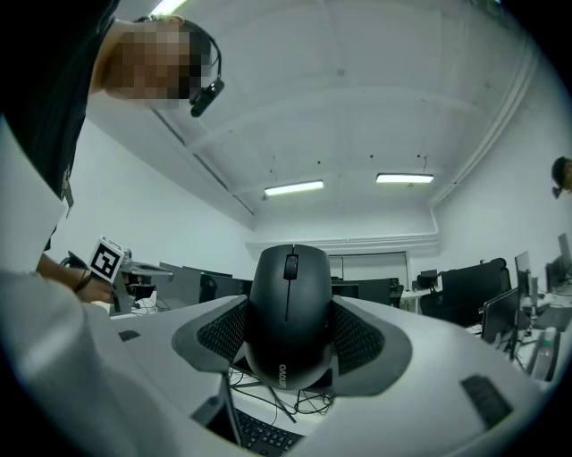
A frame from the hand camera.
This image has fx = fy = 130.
Question: Estimate how far from the lens the spot at (387, 138) is.
Answer: roughly 1.81 m

Question: Estimate how far from the lens the spot at (210, 181) is.
Answer: roughly 2.72 m

Question: Estimate how far from the lens the spot at (240, 253) is.
Answer: roughly 3.50 m

Question: Estimate how far from the lens the spot at (229, 186) is.
Answer: roughly 3.28 m

Question: Estimate how far from the lens the spot at (359, 277) is.
Answer: roughly 3.23 m

